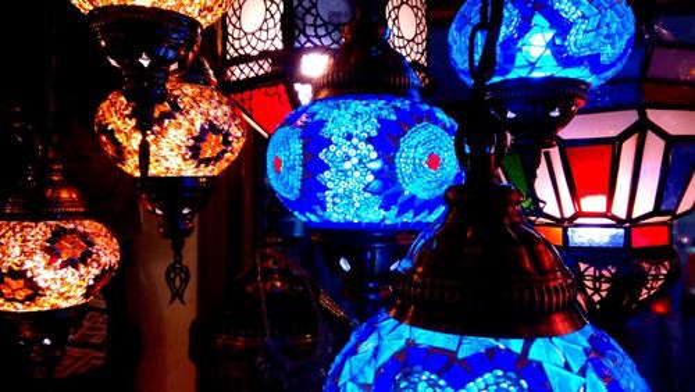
### Find the true width of the stained glass lantern @ (x=173, y=157). (Unit: centimetres) Leave out the unit.
13.8

### I need the length of the white glass panel @ (x=624, y=177). (Unit: centimetres) Leave out the unit.
8.8

### From the camera's point of view, which is nearer: the stained glass lantern @ (x=173, y=157) or the blue mosaic lamp @ (x=363, y=161)?
blue mosaic lamp

